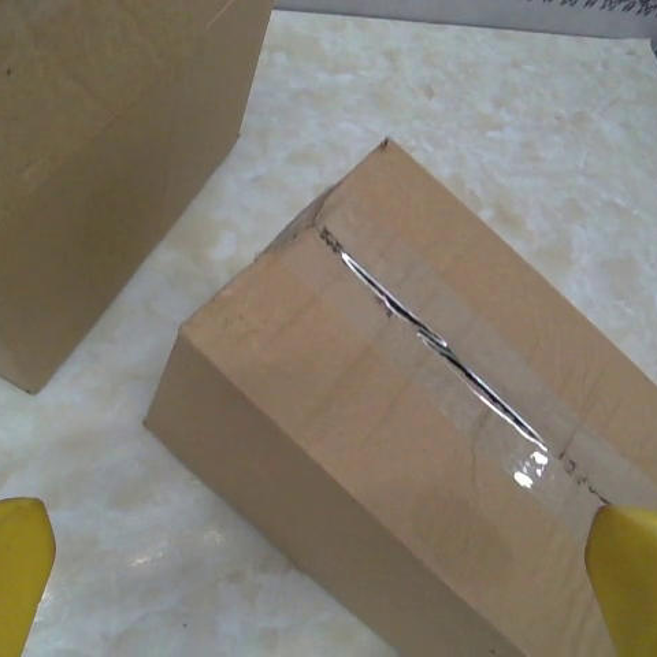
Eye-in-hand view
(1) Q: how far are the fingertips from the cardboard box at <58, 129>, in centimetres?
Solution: Around 14.7 cm to the cardboard box at <58, 129>.
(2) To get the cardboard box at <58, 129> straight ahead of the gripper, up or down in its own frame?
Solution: It's up in the gripper's frame.
